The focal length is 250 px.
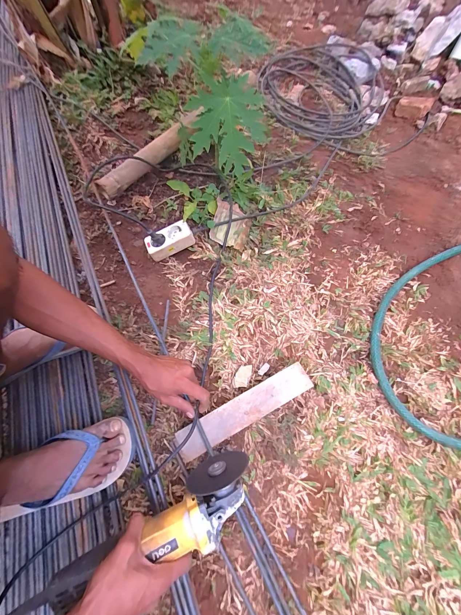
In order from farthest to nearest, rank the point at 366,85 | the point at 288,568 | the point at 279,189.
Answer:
1. the point at 366,85
2. the point at 279,189
3. the point at 288,568

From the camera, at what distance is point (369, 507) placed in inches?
18.22

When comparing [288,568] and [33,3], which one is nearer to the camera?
[288,568]

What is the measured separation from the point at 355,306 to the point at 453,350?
9.15 inches

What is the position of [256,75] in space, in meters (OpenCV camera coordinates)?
(0.097, -0.857, 0.940)

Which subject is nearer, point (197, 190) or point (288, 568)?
point (288, 568)

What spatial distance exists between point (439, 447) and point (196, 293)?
0.602 m

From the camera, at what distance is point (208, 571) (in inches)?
16.40

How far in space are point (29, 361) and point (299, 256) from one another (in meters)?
0.636

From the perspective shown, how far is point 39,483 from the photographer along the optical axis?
1.328ft

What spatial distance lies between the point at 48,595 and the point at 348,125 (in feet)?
4.173

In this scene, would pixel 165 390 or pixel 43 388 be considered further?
pixel 43 388

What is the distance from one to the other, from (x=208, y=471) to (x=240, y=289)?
0.377 meters

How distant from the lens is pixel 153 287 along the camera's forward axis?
62.5 centimetres

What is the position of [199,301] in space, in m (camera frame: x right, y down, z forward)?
(-0.074, -0.015, 0.604)

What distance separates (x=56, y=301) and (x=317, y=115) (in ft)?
3.265

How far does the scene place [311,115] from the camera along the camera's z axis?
87.1 cm

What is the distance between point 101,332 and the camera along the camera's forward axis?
0.428m

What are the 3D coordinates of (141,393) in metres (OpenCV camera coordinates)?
(-0.186, 0.180, 0.531)

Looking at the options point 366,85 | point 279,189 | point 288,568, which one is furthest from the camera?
point 366,85

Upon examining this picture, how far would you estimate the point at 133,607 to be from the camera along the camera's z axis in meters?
0.300

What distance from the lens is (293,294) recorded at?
634mm

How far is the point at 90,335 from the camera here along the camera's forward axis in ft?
1.365
